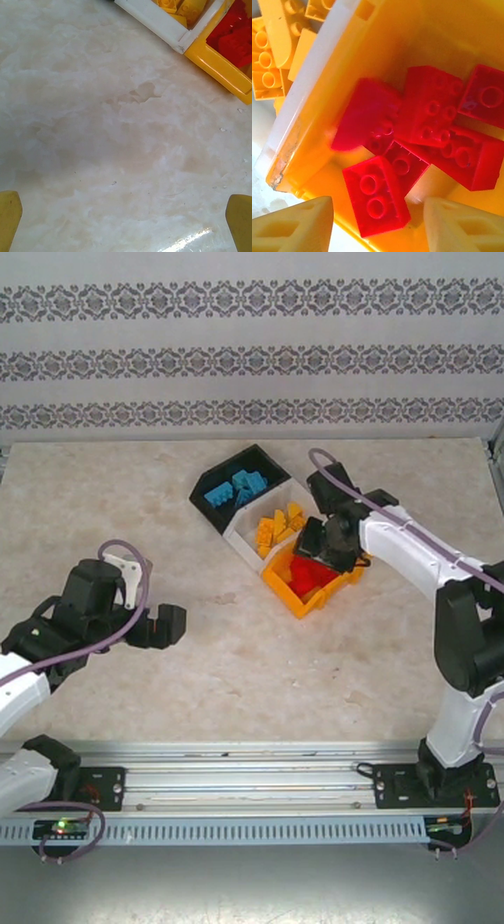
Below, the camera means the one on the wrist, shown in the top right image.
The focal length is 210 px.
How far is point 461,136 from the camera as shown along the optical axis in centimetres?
13.2

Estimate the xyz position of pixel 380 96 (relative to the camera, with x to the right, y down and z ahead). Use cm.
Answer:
(0.1, -1.8, 13.1)

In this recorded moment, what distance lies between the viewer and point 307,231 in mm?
62

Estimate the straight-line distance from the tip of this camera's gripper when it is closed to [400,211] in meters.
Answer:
0.04

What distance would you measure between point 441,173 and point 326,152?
0.09 metres

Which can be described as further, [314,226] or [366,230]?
[366,230]

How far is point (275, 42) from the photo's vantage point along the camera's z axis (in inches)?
5.94

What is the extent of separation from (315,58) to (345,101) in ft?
0.11

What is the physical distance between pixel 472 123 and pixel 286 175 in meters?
0.13

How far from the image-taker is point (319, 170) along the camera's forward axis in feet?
0.56

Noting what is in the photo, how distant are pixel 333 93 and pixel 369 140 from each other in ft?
0.19

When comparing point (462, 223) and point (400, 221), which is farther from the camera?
point (400, 221)

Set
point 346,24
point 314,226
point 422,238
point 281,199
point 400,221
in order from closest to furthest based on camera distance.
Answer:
point 314,226
point 346,24
point 400,221
point 422,238
point 281,199

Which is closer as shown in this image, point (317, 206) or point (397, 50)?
point (317, 206)

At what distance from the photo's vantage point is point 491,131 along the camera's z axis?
146 millimetres

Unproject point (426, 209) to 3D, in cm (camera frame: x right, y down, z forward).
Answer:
(2.1, 3.6, 8.9)

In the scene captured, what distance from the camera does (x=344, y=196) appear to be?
0.562ft

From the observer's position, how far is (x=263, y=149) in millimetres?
116

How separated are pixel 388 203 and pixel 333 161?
7.2cm

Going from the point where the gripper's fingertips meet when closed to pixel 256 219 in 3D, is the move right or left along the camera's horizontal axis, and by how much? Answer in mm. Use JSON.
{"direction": "left", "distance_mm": 41}

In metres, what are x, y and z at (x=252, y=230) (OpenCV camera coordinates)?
(-0.038, 0.032, 0.062)

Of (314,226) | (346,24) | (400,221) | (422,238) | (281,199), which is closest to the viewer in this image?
(314,226)

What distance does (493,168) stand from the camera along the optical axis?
124 millimetres

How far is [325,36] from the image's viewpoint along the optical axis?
9.3cm

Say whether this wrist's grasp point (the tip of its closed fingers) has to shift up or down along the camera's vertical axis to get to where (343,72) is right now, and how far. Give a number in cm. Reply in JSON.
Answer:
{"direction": "up", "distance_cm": 6.1}

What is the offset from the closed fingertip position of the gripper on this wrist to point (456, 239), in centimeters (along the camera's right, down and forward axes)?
(2.2, -0.4, -3.5)

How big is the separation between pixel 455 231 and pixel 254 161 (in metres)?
0.23
